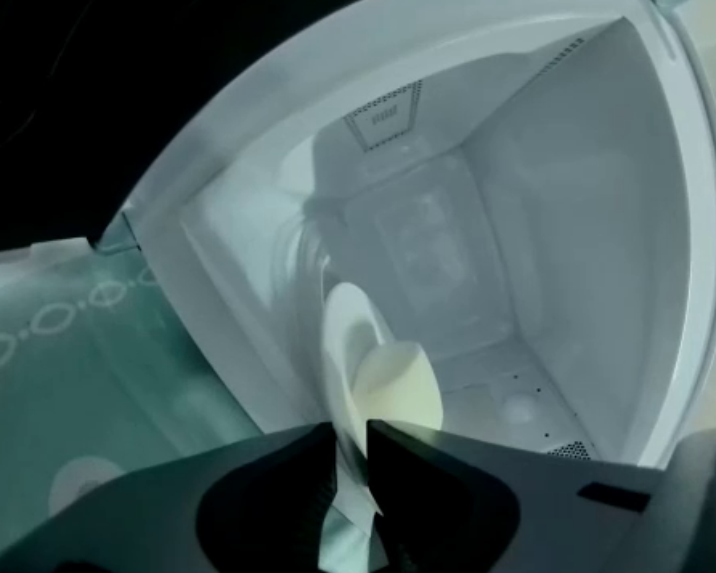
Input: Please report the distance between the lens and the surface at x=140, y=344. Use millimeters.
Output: 73 millimeters
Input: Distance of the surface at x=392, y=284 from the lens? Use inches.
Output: 14 inches
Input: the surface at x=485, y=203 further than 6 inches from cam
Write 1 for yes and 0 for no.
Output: 1
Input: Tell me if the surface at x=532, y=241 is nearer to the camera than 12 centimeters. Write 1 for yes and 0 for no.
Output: 0
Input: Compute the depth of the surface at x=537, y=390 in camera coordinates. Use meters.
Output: 0.23 meters
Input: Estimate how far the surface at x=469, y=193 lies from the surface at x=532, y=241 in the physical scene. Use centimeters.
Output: 10 centimeters
